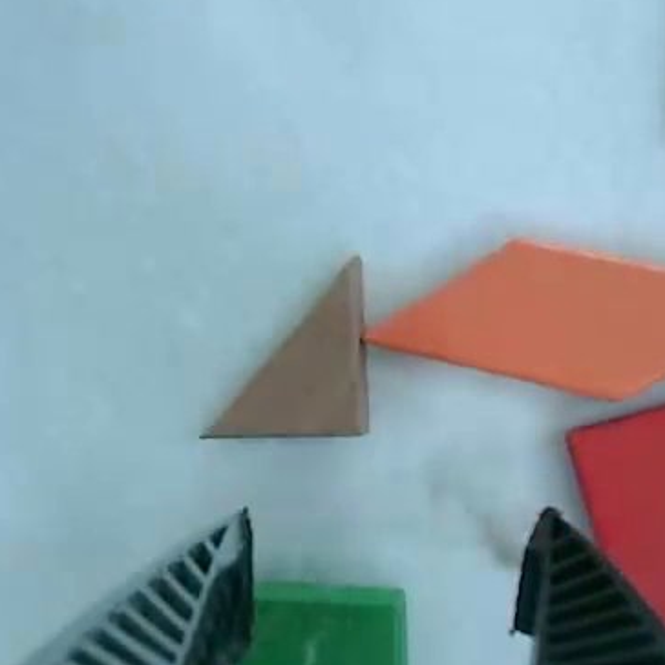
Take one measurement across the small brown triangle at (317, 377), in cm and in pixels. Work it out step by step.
Physical span ≈ 2.4 cm
Edge pixels: (278, 345), (368, 420)
Span in pixels = sqrt((368 - 278)^2 + (420 - 345)^2) = 117 px
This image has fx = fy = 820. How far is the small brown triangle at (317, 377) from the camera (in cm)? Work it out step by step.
Depth = focal length * physical span / span in pixels = 820 * 2.4 / 117 = 16.8 cm
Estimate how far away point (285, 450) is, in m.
0.173
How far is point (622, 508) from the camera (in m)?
0.149
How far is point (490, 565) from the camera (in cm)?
16.5
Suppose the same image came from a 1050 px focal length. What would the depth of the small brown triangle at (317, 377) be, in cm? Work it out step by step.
Depth = focal length * physical span / span in pixels = 1050 * 2.4 / 117 = 21.5 cm
